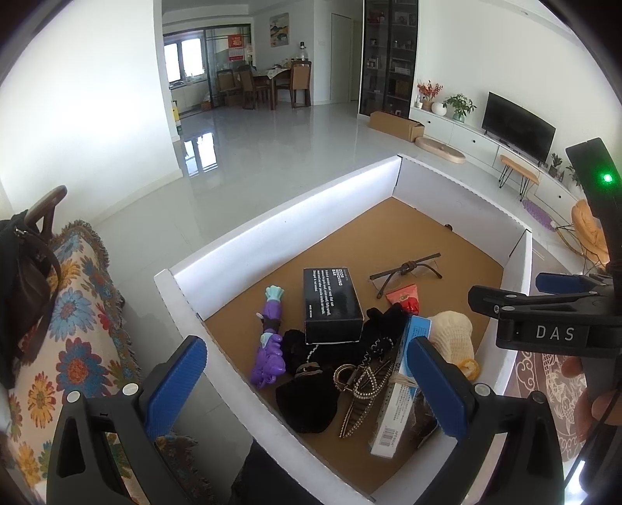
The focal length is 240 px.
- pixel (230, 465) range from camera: 56 centimetres
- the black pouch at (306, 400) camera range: 20 centimetres
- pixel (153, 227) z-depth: 127 centimetres
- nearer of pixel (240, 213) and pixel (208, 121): pixel (240, 213)
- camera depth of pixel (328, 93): 334 centimetres
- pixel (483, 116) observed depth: 172 centimetres
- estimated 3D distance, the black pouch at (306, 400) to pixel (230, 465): 67 centimetres
